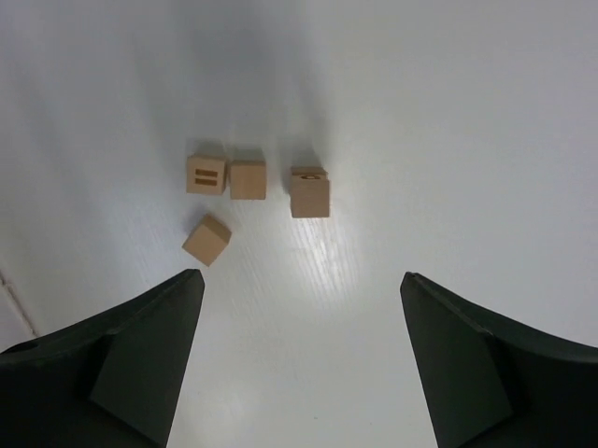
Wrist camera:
Distance of the plain block at (248, 179) from the gripper fingertips, in centimeters?
The gap between the jaw tips and the plain block at (248, 179) is about 17.5 cm.
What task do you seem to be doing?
Picking up or arranging small blocks
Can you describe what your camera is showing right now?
A few small tan-brown blocks sit on a plain pale surface, with two dark gripper fingers reaching in from the bottom corners.
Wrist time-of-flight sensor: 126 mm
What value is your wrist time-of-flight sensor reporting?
My wrist time-of-flight sensor reads 126 mm.
State whether the tilted block at (206, 241) appears left or right of the gripper.
In this image, the tilted block at (206, 241) sits on the gripper's left.
how far forward must the claw go to be level with the tilted block at (206, 241)
(Unit: centimeters)
Measured along the approach axis, the fingertips are short of the tilted block at (206, 241) by 12.0 cm.
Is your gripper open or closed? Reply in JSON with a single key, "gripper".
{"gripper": "open"}
